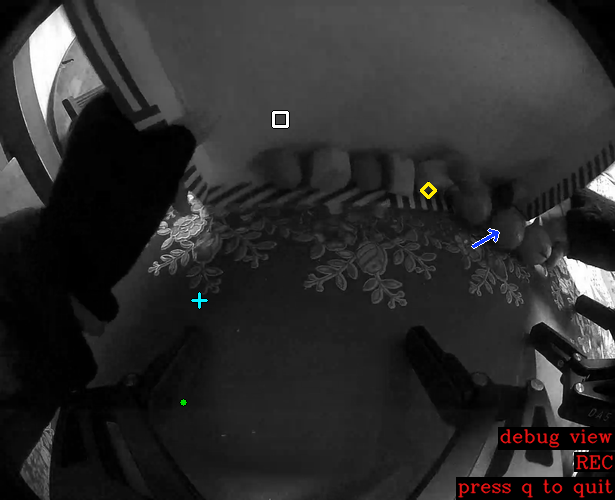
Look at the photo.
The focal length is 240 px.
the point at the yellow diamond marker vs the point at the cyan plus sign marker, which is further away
The point at the yellow diamond marker.
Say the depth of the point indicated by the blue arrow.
13.6 centimeters.
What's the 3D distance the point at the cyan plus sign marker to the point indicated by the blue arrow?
21.3 centimeters.
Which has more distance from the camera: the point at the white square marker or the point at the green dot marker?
The point at the white square marker.
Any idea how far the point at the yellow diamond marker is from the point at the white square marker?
12.2 centimeters.
